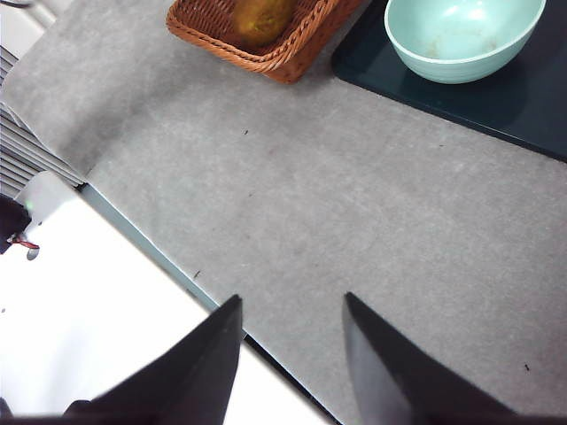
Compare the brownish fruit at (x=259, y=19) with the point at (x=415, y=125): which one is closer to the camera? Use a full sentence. Of the brownish fruit at (x=259, y=19) and the point at (x=415, y=125), the camera is closer to the point at (x=415, y=125).
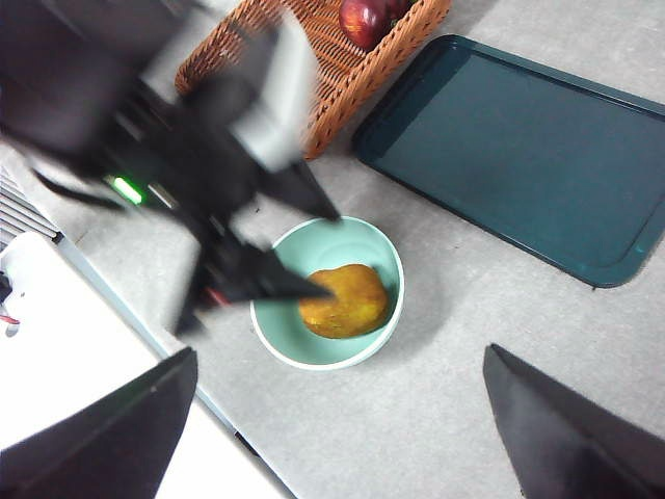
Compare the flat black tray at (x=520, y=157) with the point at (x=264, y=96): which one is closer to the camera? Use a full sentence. Of the flat black tray at (x=520, y=157) and the point at (x=264, y=96), the camera is closer to the point at (x=264, y=96).
